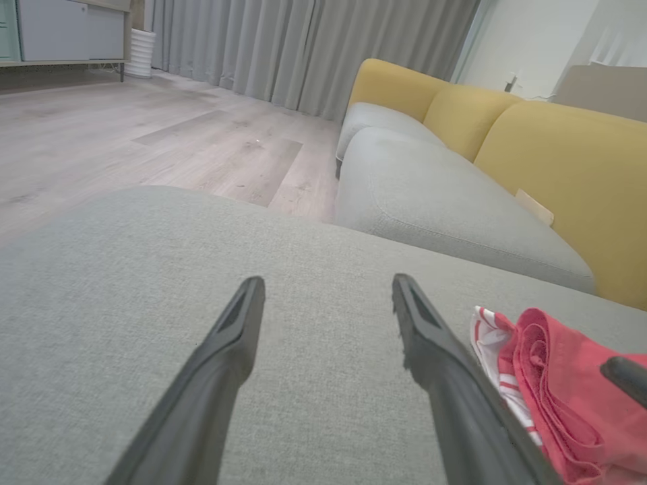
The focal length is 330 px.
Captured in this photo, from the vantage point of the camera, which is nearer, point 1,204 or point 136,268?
point 136,268

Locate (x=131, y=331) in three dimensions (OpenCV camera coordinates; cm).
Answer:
(-13.3, 6.2, 22.5)

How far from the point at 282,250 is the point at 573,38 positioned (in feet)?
6.74

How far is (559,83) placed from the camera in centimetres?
164.1

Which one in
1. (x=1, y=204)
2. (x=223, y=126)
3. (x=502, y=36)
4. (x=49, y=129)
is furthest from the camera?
(x=502, y=36)

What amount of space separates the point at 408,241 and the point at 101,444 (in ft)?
1.93

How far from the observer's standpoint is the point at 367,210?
735mm

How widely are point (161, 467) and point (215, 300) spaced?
0.23m

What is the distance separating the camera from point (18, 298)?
0.23 m

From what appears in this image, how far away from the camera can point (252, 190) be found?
1.43 metres

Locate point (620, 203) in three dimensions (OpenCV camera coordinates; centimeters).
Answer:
(71.5, -9.6, 76.8)

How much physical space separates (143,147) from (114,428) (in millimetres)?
1629

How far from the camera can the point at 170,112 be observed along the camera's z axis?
217.5 cm

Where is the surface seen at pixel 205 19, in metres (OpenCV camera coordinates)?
(-1.166, -2.206, 3.284)

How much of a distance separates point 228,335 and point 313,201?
1.45 metres

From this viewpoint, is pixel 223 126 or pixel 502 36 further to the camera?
pixel 502 36

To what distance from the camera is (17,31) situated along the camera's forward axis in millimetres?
1565

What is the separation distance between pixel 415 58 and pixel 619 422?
12.380 ft

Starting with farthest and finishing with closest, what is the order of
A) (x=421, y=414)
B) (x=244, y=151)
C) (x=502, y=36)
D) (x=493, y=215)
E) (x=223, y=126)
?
(x=502, y=36), (x=223, y=126), (x=244, y=151), (x=493, y=215), (x=421, y=414)

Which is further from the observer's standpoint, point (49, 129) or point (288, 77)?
point (288, 77)

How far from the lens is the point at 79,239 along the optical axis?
30.6 cm

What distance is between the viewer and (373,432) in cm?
20.2

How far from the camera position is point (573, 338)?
0.24 m
